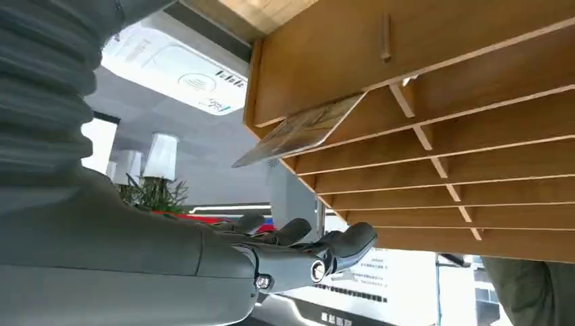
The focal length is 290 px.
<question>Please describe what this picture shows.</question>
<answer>A grey and black robotic hand is positioned near a brown wooden shelving unit holding a thin patterned sheet, with white panels and some greenery in the background.</answer>
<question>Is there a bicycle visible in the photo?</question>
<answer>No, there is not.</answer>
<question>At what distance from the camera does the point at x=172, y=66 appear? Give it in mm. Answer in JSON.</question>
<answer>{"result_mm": 207}</answer>
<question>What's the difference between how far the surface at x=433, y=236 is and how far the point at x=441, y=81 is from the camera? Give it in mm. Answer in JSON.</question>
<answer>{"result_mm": 98}</answer>
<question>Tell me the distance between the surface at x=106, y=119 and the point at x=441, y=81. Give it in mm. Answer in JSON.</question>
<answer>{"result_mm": 2866}</answer>
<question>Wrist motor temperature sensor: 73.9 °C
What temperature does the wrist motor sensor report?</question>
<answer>73.9 °C</answer>
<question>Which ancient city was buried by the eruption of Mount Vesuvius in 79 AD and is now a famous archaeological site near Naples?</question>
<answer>The city was Pompeii.</answer>
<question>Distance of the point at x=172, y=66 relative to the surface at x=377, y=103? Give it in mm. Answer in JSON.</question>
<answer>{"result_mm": 143}</answer>
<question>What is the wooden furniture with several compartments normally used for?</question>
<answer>Storing or displaying items</answer>
